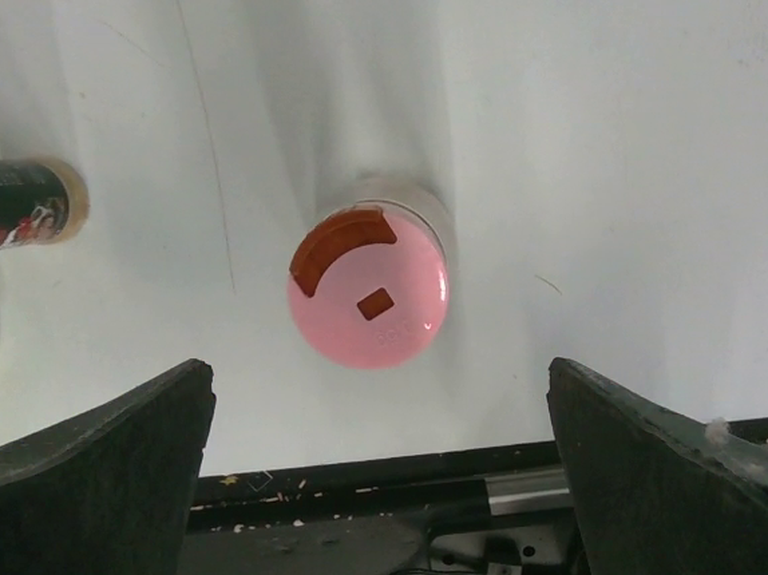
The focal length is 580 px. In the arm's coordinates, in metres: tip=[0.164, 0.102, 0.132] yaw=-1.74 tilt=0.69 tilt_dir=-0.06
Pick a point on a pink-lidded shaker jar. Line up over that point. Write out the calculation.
Pink-lidded shaker jar: pixel (369, 289)
Where the gripper would land: (386, 353)
Offset right in the picture: about -0.004 m
Offset up in the picture: about 0.020 m
Picture right, in the arm's axes = (cos(yaw), sin(yaw)) = (cos(-1.74), sin(-1.74)) = (-0.168, -0.986)
Picture up, in the arm's axes = (-sin(yaw), cos(yaw)) = (0.986, -0.168)
Move = offset right * picture right + offset up * picture up = -0.004 * (-0.168, -0.986) + 0.020 * (0.986, -0.168) = (0.020, 0.001) m
Target = tip + move = (0.164, 0.102) + (0.020, 0.001) = (0.184, 0.103) m
Distance to move = sqrt(0.020^2 + 0.001^2) = 0.02002 m
Lined up before moving (within 0.02 m)? 0.02002 >= 0.02, so no
